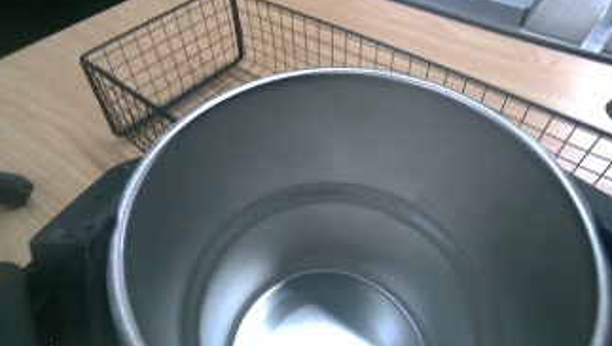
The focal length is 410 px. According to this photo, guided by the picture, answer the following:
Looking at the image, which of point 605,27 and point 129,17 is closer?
point 129,17

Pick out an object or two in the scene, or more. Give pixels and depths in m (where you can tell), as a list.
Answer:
- wire basket [205,48]
- shiny steel cup [347,239]: 0.113 m

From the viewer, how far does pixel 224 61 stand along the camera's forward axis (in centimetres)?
40.6

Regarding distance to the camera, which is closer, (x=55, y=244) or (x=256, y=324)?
(x=55, y=244)

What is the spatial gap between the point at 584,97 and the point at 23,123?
0.495m

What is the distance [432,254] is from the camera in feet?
0.331

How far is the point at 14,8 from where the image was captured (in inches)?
30.73

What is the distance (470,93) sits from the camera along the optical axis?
369 millimetres

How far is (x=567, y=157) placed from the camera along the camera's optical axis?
314 mm

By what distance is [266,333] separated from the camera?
10.6cm

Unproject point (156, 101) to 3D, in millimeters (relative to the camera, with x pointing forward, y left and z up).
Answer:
(368, 136, 66)

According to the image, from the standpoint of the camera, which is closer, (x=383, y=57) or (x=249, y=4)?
(x=383, y=57)

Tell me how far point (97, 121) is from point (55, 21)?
675 millimetres

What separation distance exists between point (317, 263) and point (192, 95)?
0.288 meters

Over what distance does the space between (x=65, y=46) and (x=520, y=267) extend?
1.633 feet

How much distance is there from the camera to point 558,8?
1.804 metres

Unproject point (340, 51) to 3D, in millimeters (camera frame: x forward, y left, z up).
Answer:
(413, -34, 123)

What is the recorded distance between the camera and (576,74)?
1.266 ft
